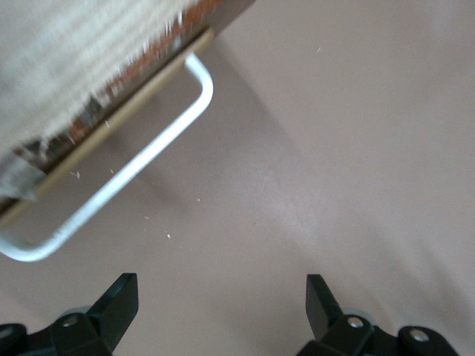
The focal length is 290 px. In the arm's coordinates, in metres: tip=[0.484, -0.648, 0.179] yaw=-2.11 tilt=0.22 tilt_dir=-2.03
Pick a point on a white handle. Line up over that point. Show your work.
White handle: pixel (15, 248)
Spot straight below the gripper: (197, 223)
Error right in the picture ≈ -0.119 m
Error up in the picture ≈ 0.023 m (measured parallel to the ground, though from here the point appears below the landing spot)
Picture right, in the arm's axes = (cos(yaw), sin(yaw)) = (cos(-2.11), sin(-2.11)) = (-0.513, -0.858)
Picture up, in the arm's axes = (-sin(yaw), cos(yaw)) = (0.858, -0.513)
Move = error right × picture right + error up × picture up = -0.119 × (-0.513, -0.858) + 0.023 × (0.858, -0.513) = (0.081, 0.090) m
Goal = tip + move = (0.484, -0.648) + (0.081, 0.090) = (0.565, -0.558) m
Distance to move = √(0.081² + 0.090²) = 0.121 m
Lined up before the move (within 0.02 m)? 0.121 ≥ 0.02, so no
